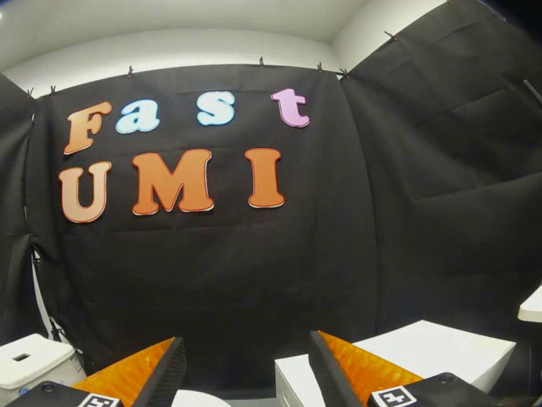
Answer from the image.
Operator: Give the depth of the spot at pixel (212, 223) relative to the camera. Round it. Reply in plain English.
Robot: Somewhere near 113 centimeters.
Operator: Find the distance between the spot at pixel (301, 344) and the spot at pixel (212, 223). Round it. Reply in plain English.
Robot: Around 83 centimeters.
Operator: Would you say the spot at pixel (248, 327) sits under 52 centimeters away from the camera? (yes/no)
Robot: No.
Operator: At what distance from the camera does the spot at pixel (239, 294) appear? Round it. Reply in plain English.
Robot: 110 centimeters.
